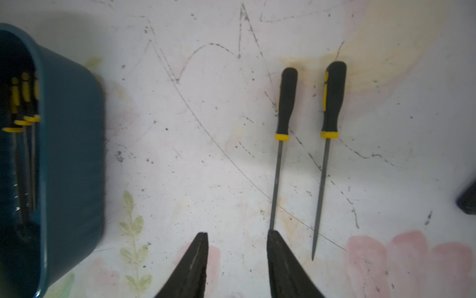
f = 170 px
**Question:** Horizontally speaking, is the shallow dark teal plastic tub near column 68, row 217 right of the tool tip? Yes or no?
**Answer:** no

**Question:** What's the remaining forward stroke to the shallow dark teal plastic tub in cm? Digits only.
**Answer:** 5.2

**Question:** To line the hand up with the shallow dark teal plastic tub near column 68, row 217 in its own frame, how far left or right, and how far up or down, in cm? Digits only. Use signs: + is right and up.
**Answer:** [-16.4, -4.3]

